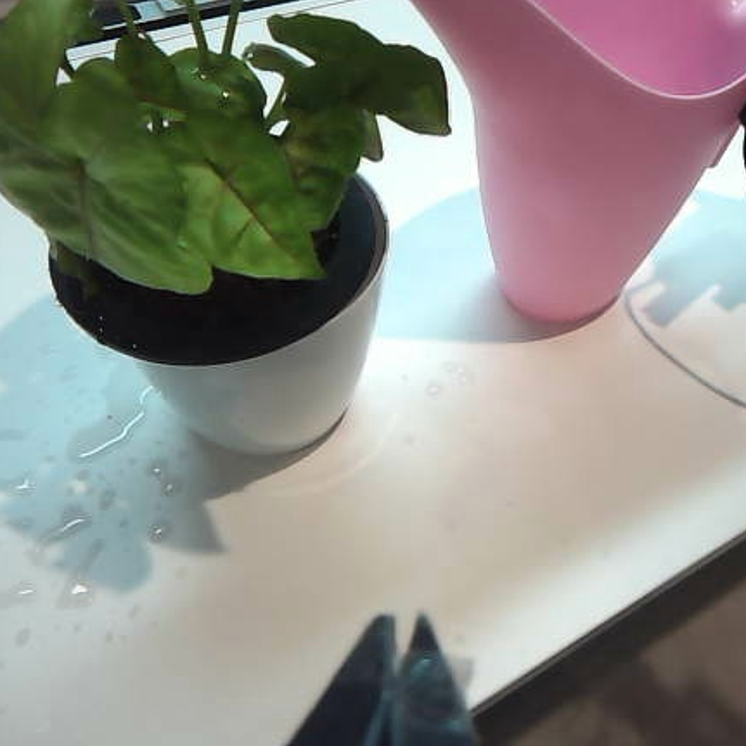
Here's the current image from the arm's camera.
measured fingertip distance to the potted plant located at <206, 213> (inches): 7.0
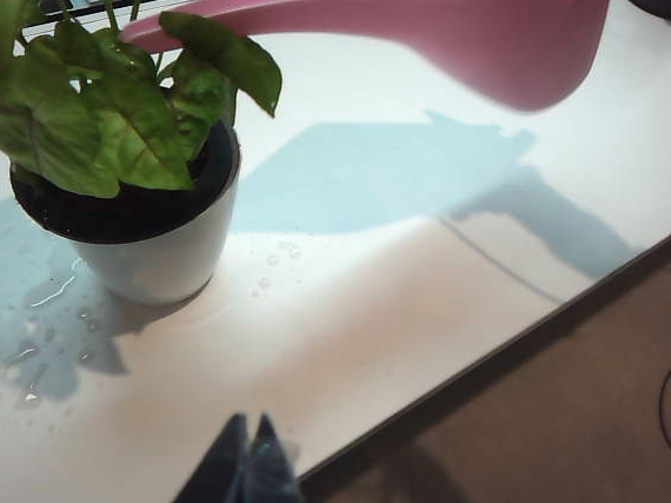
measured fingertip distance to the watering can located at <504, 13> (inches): 11.0
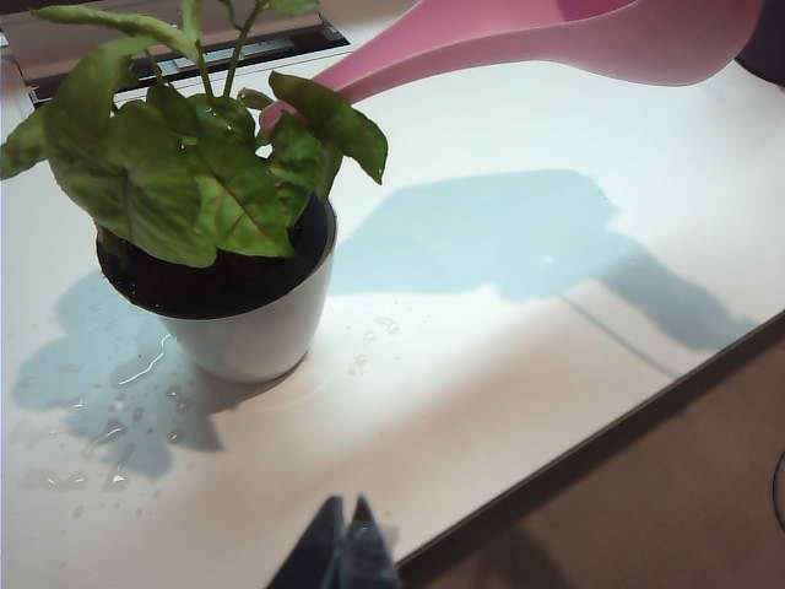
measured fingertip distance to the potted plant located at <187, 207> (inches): 5.5
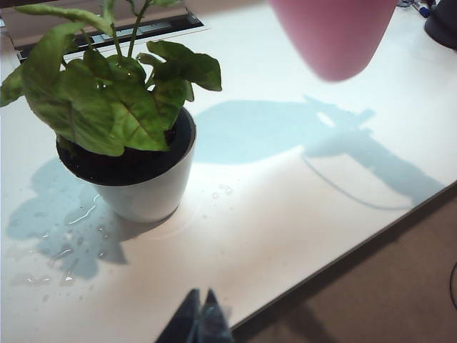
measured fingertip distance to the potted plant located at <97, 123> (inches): 5.8
